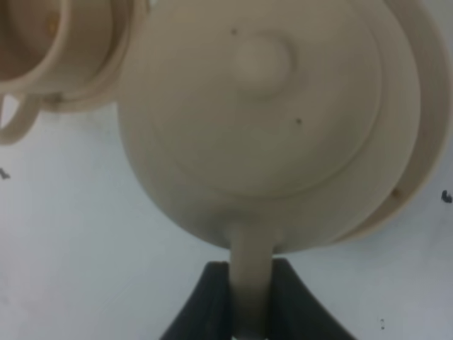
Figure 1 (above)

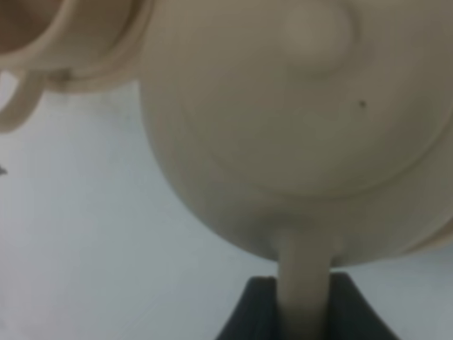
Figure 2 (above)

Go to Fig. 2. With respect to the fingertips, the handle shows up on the left side of the frame.
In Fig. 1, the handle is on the left.
